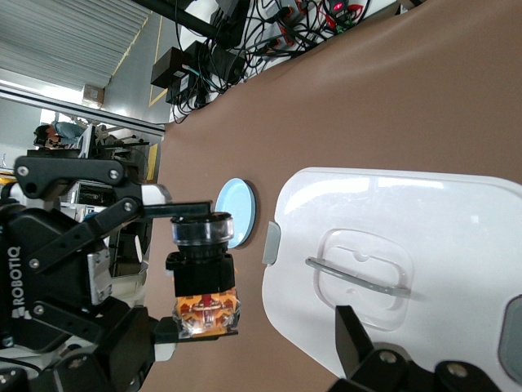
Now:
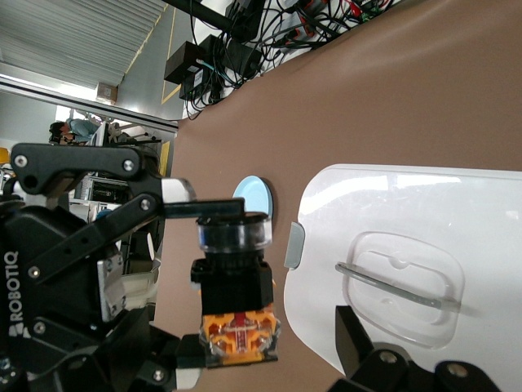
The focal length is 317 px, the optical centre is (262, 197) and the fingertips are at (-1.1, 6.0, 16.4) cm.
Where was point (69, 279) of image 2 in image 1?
[64, 269]
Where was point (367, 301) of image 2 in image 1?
[335, 292]
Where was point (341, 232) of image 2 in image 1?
[312, 230]
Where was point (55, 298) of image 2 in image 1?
[51, 285]
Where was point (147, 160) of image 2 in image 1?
[129, 169]
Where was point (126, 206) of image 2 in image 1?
[111, 208]
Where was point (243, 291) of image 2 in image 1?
[209, 276]
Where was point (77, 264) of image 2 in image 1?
[71, 256]
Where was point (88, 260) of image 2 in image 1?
[80, 253]
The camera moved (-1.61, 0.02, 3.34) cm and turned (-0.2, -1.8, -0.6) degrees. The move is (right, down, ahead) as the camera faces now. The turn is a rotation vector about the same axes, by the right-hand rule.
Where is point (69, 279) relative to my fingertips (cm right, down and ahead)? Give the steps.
Same point in image 1: (64, 269)
Lens distortion: small
With the camera's turn undone = (64, 269) rotated by (0.2, 1.8, 0.6) degrees = (77, 265)
Parallax in y = 265 - 279 = -14 px
Pixels from centre = 265 - 197 = 68 px
Depth = (focal length * move down - pixels from centre * move ahead) / parallax = (317 * 0.02 - 68 * 3.34) / (-14) = (6.34 - 227.12) / (-14) = -220.78 / (-14) = 15.8 cm
Right of the camera ~ -9.8 cm
Down from the camera ~ 4.2 cm
From the fingertips = (right, down, depth) - fingertips = (-9.8, 4.2, 15.8) - (-1.1, 6.0, 16.4) = (-8.7, -1.8, -0.6) cm
Would closing now pinch that exact spot? no
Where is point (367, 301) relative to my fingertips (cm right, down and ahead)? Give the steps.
Same point in image 1: (335, 292)
Lens distortion: small
With the camera's turn undone = (335, 292) rotated by (0.2, 1.8, 0.6) degrees = (344, 292)
Parallax in x = 344 - 367 = -23 px
Pixels from centre = 344 - 262 = 82 px
Depth = (focal length * move right - pixels from centre * move ahead) / parallax = (317 * (-1.61) - 82 * 3.34) / (-23) = (-510.37 - 273.88) / (-23) = -784.25 / (-23) = 34.1 cm
Right of the camera = (x - centre x) * depth / focal length = (367 - 262) * 34.1 / 317 = 11.3 cm
Down from the camera = (y - centre y) * depth / focal length = (301 - 197) * 34.1 / 317 = 11.2 cm
From the fingertips = (right, down, depth) - fingertips = (11.3, 11.2, 34.1) - (-1.1, 6.0, 16.4) = (12.4, 5.2, 17.7) cm
Would closing now pinch that exact spot? no
